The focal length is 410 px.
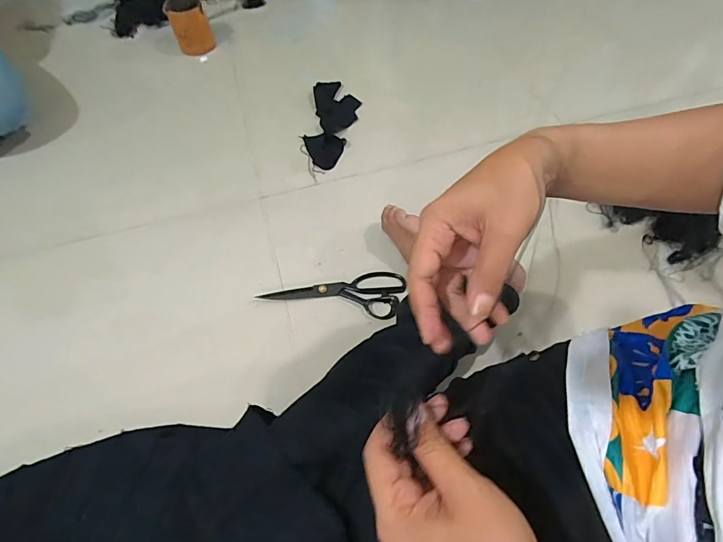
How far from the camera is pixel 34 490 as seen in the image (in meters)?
0.494

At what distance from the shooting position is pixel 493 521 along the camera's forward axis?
0.797ft

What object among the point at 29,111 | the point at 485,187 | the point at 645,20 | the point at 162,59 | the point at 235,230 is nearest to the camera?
the point at 485,187

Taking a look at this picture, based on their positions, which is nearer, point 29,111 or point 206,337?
point 206,337

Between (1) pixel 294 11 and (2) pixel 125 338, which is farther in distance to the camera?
(1) pixel 294 11

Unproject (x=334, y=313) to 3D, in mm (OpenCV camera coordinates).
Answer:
(-41, 64, 628)

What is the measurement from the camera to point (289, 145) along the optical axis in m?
0.810

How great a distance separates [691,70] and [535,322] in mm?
1591

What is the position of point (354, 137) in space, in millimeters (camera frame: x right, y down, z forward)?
(-14, -259, 805)

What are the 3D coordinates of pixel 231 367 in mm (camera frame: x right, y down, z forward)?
(-186, 137, 591)

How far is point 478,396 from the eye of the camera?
404mm

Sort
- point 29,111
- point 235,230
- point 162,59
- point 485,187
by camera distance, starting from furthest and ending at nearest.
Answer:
point 162,59 → point 29,111 → point 235,230 → point 485,187

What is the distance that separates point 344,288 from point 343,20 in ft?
2.817

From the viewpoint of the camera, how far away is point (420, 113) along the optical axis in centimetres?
146.4

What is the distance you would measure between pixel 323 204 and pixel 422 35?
78.0 centimetres

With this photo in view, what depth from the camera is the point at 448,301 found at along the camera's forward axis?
0.341m

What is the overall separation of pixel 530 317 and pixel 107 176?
35.67 inches

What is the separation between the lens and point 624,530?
0.299 m

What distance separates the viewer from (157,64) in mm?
931

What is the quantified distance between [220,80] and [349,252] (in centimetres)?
58.4

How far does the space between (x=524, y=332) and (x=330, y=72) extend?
40.11 inches

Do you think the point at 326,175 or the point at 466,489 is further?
the point at 326,175

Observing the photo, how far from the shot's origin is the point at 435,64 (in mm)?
1310
